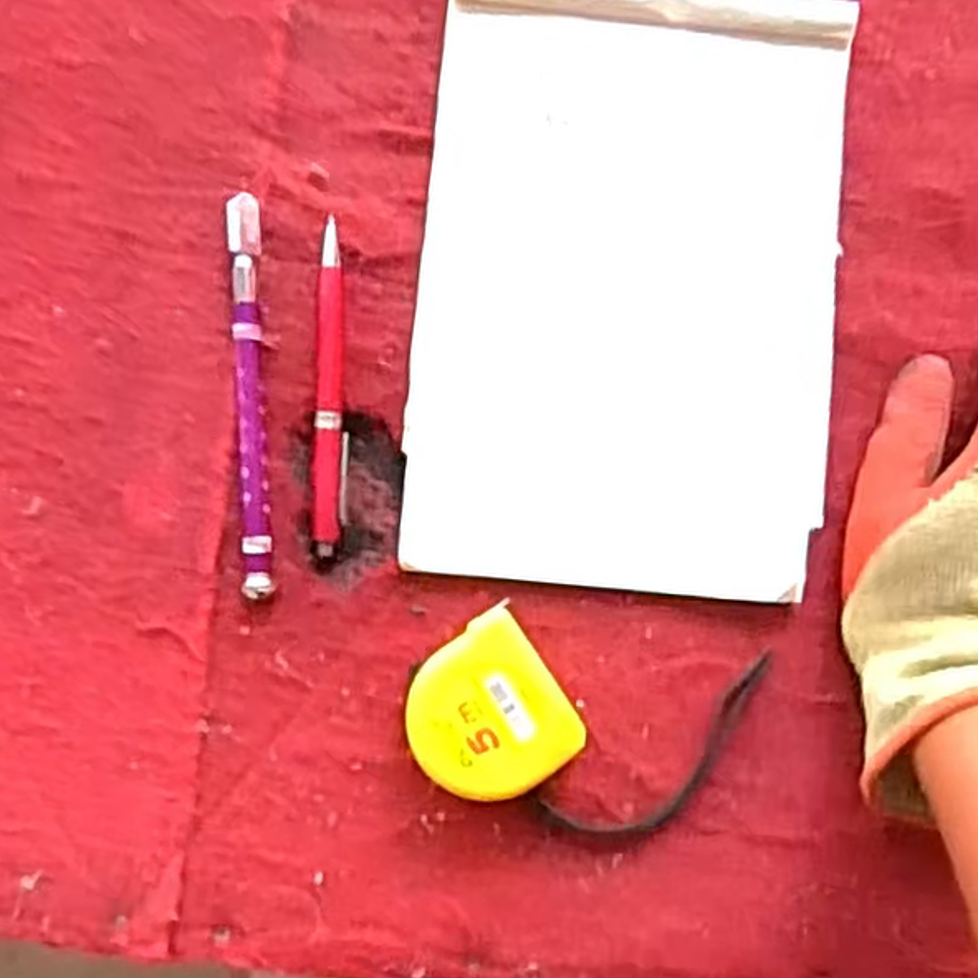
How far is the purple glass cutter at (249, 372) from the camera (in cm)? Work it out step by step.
Opposite edges: (242, 191), (257, 601)
Physical size across the view ≈ 17.5 cm
Apparent size = √((257 − 242)² + (601 − 191)²) = 410 px
Focal length ≈ 1090 px
Depth = focal length × physical size ÷ apparent size = 1090 × 17.5 ÷ 410 = 46.5 cm
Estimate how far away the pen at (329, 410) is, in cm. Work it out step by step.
Opposite edges: (329, 216), (327, 561)
Physical size across the view ≈ 14.8 cm
Apparent size = √((329 − 327)² + (561 − 216)²) = 345 px
Depth = focal length × physical size ÷ apparent size = 1090 × 14.8 ÷ 345 = 46.8 cm
